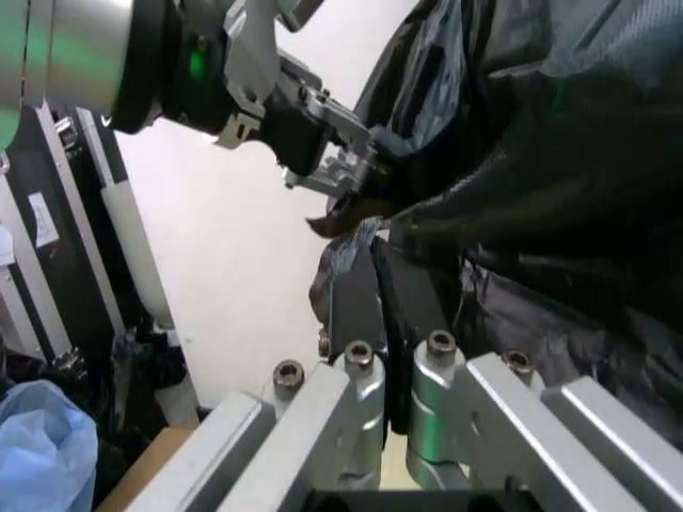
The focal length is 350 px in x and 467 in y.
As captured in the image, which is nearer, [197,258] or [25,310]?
[197,258]

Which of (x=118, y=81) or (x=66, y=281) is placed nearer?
(x=118, y=81)

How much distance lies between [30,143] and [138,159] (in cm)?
46.0

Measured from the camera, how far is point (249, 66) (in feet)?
0.524

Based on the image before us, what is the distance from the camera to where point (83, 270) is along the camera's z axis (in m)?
1.015

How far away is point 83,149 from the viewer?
1096 millimetres

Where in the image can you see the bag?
(555,160)

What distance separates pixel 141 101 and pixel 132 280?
120.4cm

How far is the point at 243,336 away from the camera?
0.702m

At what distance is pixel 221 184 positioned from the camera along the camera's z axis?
1.981 ft

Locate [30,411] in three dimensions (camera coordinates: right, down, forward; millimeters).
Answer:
(-547, 205, 610)

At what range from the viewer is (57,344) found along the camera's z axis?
962mm

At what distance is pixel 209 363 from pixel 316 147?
2.275 feet

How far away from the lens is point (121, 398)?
83.6 centimetres

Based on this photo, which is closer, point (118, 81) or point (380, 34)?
point (118, 81)

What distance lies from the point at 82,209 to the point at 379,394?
3.953 feet

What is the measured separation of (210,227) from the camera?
25.73 inches

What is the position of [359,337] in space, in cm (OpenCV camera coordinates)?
(0.6, 1.6, 9.5)
